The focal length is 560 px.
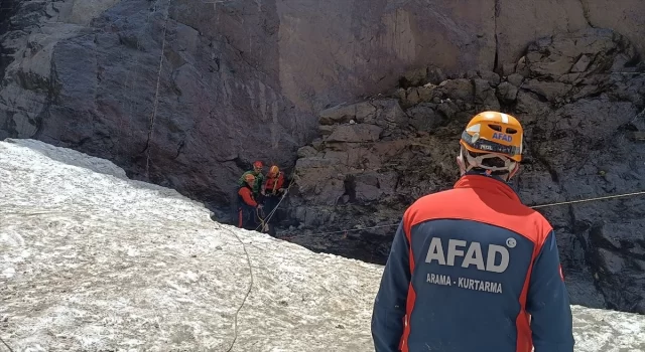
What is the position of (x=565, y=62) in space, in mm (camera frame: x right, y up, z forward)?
(4571, 2129, 10547)

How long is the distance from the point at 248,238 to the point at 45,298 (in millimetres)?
1779

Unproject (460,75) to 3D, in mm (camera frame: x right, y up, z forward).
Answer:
(2773, 2022, 11320)

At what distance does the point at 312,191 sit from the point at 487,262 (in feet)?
30.1

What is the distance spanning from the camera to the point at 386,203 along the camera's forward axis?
10438 mm

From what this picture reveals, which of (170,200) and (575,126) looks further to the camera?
(575,126)

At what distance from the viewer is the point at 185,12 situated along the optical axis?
11.5 m

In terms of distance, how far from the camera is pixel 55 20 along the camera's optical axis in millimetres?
11797

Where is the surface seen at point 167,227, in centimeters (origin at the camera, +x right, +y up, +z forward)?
(-123, -41, 448)

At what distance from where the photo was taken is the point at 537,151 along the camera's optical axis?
10203 mm

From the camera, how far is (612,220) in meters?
8.84

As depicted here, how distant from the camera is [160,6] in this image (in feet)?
37.9

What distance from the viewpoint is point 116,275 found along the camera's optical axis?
3396 millimetres

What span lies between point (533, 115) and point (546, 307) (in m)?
9.65

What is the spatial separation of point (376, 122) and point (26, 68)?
274 inches

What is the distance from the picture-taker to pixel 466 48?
1133 cm

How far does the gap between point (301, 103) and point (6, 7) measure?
6792 mm

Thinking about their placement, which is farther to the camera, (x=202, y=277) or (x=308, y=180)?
(x=308, y=180)

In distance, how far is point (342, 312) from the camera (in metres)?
3.65

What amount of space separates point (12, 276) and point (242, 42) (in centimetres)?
899

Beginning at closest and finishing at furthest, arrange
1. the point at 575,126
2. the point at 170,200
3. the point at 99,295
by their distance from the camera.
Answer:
the point at 99,295
the point at 170,200
the point at 575,126

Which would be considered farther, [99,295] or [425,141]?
[425,141]

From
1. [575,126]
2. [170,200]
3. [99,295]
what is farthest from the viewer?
[575,126]
